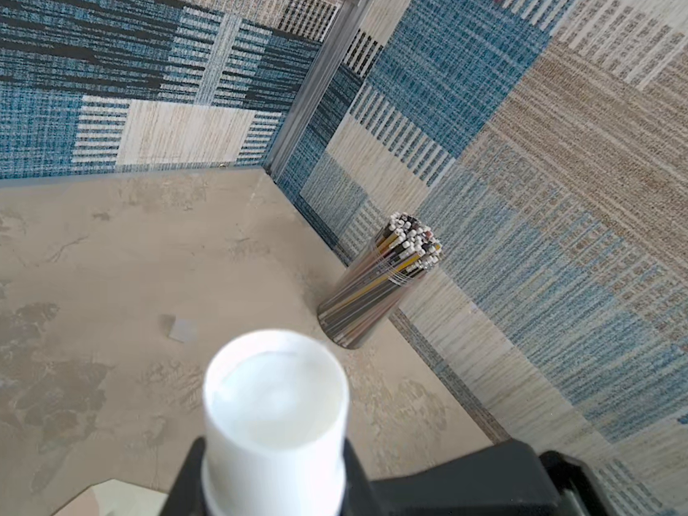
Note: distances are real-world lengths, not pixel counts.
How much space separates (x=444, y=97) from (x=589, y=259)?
0.976 ft

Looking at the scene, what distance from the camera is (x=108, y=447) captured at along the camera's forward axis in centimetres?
35.1

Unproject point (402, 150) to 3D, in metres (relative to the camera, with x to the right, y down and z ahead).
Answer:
(0.094, -0.177, 0.733)

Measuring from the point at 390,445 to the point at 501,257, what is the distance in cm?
31.0

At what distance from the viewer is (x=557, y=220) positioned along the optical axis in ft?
2.058

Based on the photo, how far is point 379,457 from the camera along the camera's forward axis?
530mm

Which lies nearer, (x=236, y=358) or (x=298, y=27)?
(x=236, y=358)

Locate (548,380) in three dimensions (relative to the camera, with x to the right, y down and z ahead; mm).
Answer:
(287, 163, 677)

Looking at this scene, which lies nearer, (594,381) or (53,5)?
(53,5)

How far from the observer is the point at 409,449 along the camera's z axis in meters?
0.566

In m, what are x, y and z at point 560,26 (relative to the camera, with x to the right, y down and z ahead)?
(0.276, -0.286, 0.578)

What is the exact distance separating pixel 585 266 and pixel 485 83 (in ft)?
0.905

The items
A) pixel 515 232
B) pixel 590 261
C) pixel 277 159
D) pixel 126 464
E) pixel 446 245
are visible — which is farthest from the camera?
pixel 277 159

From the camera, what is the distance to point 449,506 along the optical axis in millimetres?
129

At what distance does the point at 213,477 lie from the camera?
6.5 centimetres

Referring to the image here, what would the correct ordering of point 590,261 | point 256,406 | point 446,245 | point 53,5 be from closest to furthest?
point 256,406 → point 53,5 → point 590,261 → point 446,245

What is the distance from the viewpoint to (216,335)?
1.639ft

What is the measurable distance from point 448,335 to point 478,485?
2.068 feet

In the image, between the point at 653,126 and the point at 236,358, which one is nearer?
the point at 236,358

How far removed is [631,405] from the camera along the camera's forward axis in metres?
0.626

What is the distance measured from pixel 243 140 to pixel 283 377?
2.528 ft

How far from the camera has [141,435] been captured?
1.229 ft
